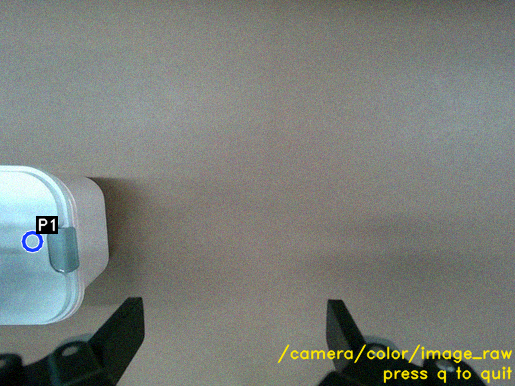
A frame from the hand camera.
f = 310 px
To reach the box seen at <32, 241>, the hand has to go left.
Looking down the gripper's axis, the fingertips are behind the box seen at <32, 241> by 10.4 inches.
